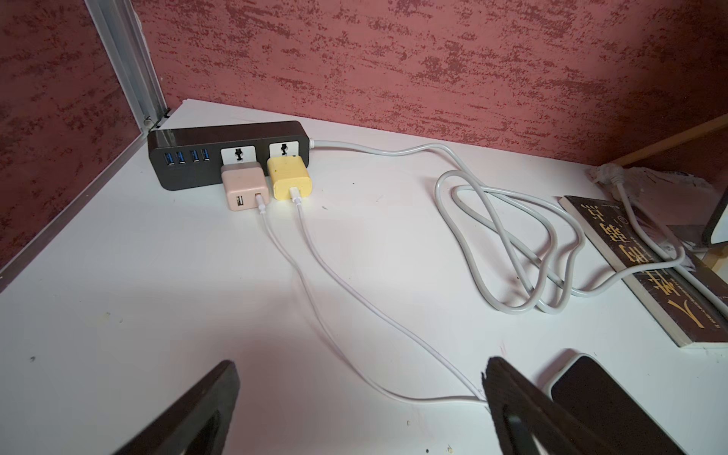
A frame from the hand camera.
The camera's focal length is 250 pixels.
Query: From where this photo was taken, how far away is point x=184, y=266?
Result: 8.8 inches
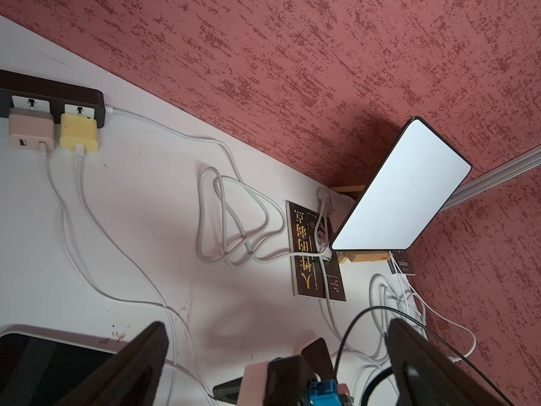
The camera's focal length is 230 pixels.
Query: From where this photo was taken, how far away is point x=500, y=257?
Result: 24.8 inches
